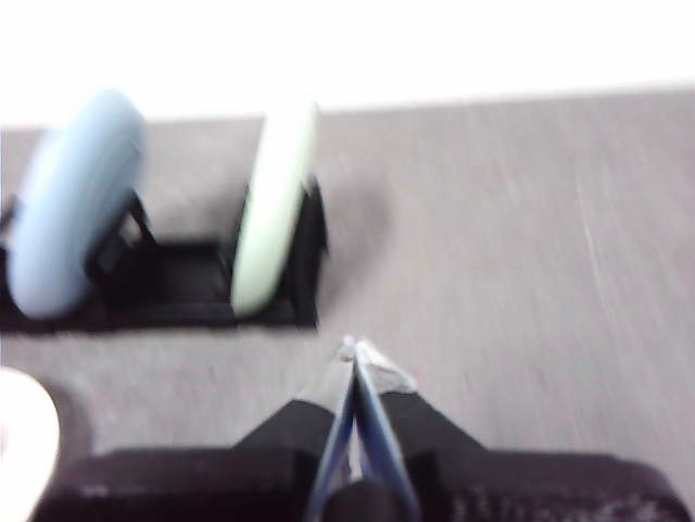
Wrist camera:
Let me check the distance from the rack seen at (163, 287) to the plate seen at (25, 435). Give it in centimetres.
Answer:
15.8 cm
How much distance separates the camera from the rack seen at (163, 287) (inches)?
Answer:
18.1 in
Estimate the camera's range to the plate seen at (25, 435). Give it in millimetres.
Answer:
351 mm
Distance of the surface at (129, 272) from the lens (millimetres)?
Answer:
460 mm
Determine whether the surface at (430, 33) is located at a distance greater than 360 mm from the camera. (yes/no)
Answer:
yes
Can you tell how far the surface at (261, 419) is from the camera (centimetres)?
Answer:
35.2 cm
